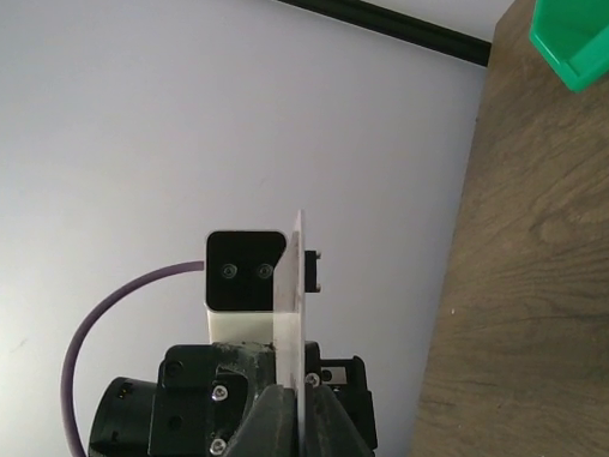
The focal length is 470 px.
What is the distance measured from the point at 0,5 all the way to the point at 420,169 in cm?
74.2

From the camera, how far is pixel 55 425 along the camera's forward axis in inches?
24.52

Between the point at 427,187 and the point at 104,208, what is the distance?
20.17 inches

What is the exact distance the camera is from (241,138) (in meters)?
0.758

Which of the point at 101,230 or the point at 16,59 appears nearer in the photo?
the point at 101,230

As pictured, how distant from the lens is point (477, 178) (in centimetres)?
67.3

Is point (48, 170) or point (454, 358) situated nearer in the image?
point (454, 358)

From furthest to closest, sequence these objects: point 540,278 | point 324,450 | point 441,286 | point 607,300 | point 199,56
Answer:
1. point 199,56
2. point 441,286
3. point 540,278
4. point 607,300
5. point 324,450

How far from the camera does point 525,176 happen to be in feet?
1.756

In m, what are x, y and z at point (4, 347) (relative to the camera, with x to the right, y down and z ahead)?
(-0.425, 0.168, 0.638)

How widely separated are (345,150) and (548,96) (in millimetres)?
316

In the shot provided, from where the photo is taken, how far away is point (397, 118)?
80.3cm

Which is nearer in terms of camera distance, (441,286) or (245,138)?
(441,286)

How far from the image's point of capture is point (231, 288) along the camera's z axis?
23.3 centimetres

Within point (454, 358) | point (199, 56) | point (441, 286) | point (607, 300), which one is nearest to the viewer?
point (607, 300)

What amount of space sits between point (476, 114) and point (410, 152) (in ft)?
0.479

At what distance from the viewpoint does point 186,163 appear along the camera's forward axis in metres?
0.736

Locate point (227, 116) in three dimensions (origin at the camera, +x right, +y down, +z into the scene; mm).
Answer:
(-126, -181, 764)

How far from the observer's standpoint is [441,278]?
74.4 cm

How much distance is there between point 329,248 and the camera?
73.2 cm

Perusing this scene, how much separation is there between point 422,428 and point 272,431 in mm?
593

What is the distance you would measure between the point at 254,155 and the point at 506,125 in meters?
0.369

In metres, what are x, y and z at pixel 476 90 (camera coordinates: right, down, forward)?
(0.302, -0.242, 0.836)
